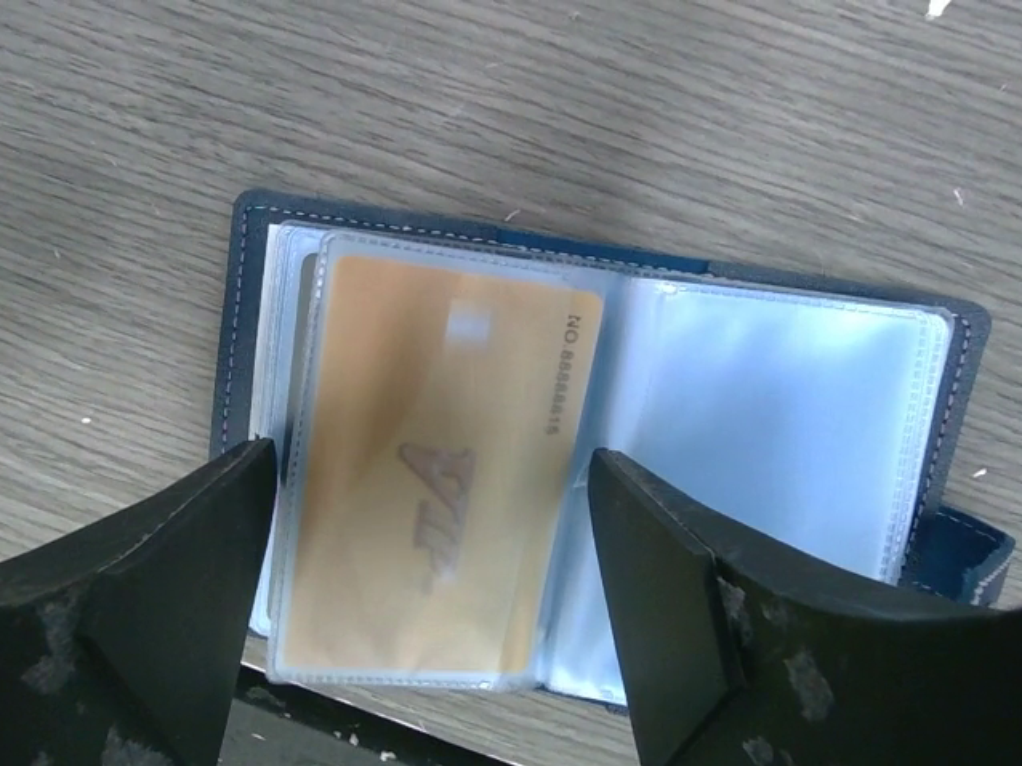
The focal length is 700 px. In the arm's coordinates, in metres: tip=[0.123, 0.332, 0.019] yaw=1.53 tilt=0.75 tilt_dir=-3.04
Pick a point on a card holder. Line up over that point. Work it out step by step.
Card holder: pixel (777, 383)
Where the gripper would land: (425, 465)
Offset right in the picture ≈ 0.068 m
Offset up in the picture ≈ 0.021 m
Picture right, in the arm's axes = (cos(yaw), sin(yaw)) = (cos(1.53), sin(1.53)) = (0.041, 0.999)
Picture up, in the arm's axes = (-sin(yaw), cos(yaw)) = (-0.999, 0.041)
Move = offset right * picture right + offset up * picture up = 0.068 * (0.041, 0.999) + 0.021 * (-0.999, 0.041) = (-0.018, 0.069) m
Target = tip + move = (0.123, 0.332) + (-0.018, 0.069) = (0.105, 0.401) m
Distance to move = sqrt((-0.018)^2 + 0.069^2) = 0.071 m
Lined up to begin with (within 0.02 m)? 0.071 >= 0.02, so no
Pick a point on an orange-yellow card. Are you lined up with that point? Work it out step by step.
Orange-yellow card: pixel (452, 369)
Where the gripper would land: (425, 465)
Offset right in the picture ≈ 0.006 m
Offset up in the picture ≈ 0.022 m
Picture right, in the arm's axes = (cos(yaw), sin(yaw)) = (cos(1.53), sin(1.53)) = (0.041, 0.999)
Picture up, in the arm's axes = (-sin(yaw), cos(yaw)) = (-0.999, 0.041)
Move = offset right * picture right + offset up * picture up = 0.006 * (0.041, 0.999) + 0.022 * (-0.999, 0.041) = (-0.022, 0.007) m
Target = tip + move = (0.123, 0.332) + (-0.022, 0.007) = (0.101, 0.339) m
Distance to move = sqrt((-0.022)^2 + 0.007^2) = 0.023 m
Lined up (within 0.02 m)? 0.023 >= 0.02, so no
